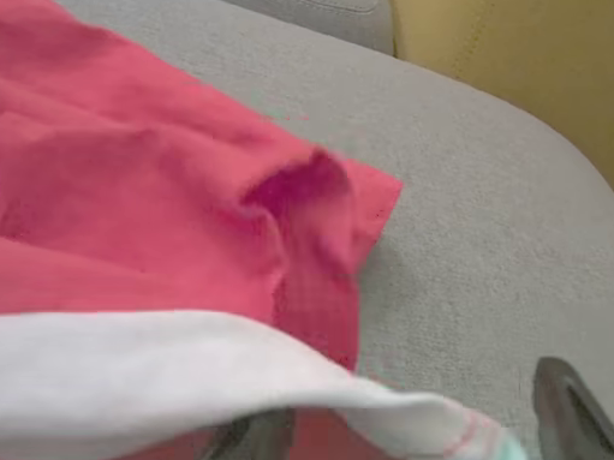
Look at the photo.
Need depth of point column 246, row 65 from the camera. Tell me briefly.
324 mm from the camera.

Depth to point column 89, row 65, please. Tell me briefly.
Roughly 248 mm.

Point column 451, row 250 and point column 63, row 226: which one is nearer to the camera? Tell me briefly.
Point column 63, row 226.

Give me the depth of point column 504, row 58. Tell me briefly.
544 mm or so.

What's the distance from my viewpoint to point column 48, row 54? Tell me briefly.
It's roughly 246 mm from the lens.

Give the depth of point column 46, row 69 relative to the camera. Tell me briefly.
I'd estimate 244 mm.

